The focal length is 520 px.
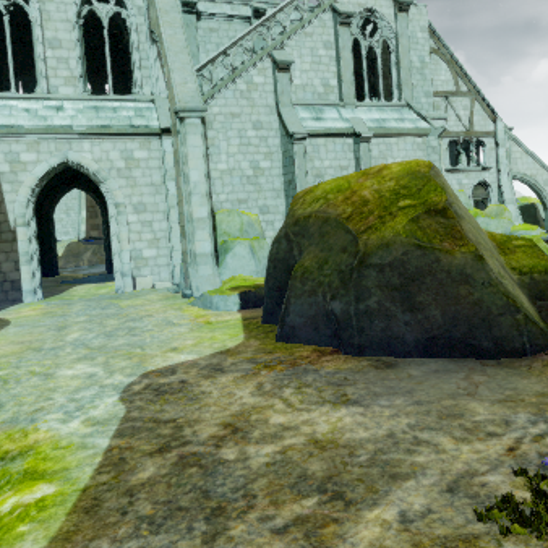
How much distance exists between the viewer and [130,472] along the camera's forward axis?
529cm

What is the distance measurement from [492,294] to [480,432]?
3.22 meters

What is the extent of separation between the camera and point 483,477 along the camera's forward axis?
438 centimetres

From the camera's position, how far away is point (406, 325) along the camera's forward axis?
8108mm

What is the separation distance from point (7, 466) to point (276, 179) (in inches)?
707

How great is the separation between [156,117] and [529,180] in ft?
77.8

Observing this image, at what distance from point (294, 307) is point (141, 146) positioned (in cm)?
1224

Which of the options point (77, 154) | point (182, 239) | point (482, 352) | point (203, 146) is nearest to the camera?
point (482, 352)

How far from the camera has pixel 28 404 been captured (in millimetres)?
7671

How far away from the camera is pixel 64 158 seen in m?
18.5

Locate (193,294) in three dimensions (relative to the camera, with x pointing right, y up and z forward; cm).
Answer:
(-230, -53, 1581)

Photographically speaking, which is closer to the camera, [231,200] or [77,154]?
[77,154]

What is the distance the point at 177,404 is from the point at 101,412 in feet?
3.13

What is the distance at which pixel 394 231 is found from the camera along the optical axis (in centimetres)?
880

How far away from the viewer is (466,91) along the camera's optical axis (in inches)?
1150

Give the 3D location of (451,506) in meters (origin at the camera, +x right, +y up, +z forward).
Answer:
(1.38, -1.76, 4.03)

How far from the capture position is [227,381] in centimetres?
774

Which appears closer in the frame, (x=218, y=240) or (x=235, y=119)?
(x=218, y=240)

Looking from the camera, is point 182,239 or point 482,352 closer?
point 482,352

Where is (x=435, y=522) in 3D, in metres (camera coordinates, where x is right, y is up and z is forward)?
(1.19, -1.80, 3.86)

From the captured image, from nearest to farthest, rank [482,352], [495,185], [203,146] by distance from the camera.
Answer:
[482,352] → [203,146] → [495,185]

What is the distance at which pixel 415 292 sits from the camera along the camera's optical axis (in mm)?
8218

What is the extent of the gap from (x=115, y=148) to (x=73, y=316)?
7.17 metres
